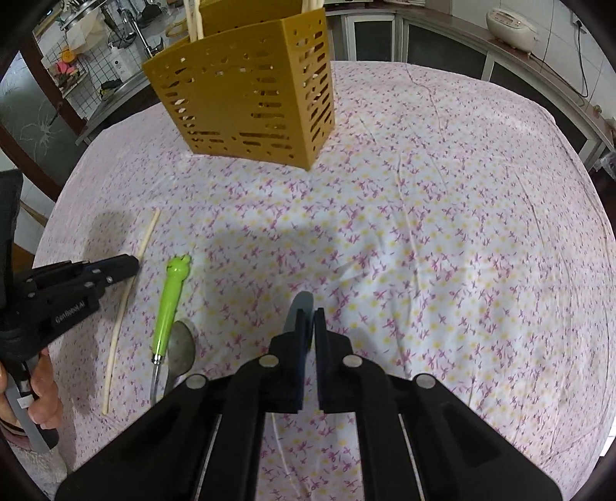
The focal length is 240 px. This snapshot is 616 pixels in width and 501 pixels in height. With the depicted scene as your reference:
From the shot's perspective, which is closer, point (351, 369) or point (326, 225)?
point (351, 369)

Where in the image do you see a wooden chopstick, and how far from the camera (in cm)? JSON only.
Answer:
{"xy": [127, 292], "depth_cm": 17.5}

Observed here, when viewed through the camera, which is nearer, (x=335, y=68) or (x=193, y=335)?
(x=193, y=335)

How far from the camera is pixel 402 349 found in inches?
5.11

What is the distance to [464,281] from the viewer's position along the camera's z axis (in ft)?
0.46

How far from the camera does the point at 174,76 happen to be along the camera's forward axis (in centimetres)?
13.4

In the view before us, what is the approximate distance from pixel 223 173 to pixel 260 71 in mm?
112

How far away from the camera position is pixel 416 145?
194 mm

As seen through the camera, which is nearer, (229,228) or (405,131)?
(229,228)

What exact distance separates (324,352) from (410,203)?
135 millimetres

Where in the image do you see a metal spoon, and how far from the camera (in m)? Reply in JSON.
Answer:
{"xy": [180, 347], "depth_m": 0.143}

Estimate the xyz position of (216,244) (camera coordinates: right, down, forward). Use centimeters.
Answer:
(-7.4, -0.7, 17.9)

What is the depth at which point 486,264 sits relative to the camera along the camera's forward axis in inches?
5.56

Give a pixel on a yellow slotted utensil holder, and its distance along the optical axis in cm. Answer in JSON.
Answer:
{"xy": [250, 92], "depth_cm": 14.0}

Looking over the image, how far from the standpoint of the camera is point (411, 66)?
26.3 cm

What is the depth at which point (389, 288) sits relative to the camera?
0.15 metres

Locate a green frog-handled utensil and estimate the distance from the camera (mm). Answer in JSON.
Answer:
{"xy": [169, 308], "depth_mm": 154}

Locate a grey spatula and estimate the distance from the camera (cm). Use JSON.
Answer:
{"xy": [305, 299], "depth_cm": 12.8}

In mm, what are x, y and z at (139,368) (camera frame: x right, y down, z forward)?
(-143, 98, 145)

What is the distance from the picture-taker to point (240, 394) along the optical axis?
0.06 metres

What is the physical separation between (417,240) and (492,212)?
0.271 ft

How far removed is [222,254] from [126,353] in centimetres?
13.4

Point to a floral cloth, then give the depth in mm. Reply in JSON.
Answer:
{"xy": [442, 231], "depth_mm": 157}
